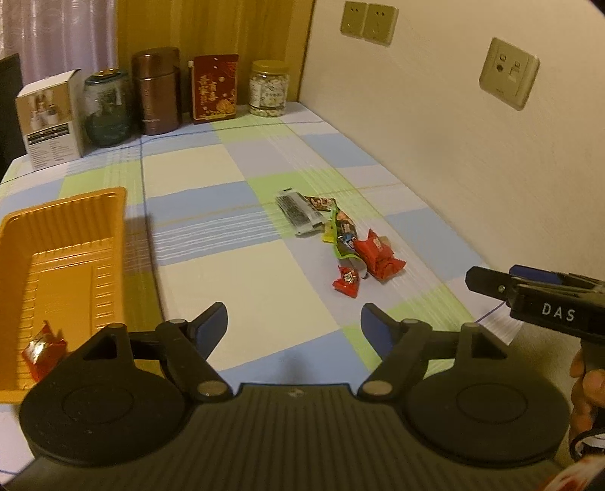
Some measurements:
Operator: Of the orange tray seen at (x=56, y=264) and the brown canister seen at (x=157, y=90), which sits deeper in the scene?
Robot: The brown canister is further away.
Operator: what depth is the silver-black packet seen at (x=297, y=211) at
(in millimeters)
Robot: 395 millimeters.
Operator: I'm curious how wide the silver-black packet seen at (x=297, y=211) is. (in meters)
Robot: 0.040 meters wide.
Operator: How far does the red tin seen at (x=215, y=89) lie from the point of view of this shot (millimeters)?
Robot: Looks like 566 millimeters.
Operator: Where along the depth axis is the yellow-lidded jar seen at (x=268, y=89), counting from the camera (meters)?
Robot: It's roughly 0.621 meters from the lens.
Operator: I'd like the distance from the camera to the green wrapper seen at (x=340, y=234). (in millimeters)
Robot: Roughly 360 millimeters from the viewpoint.
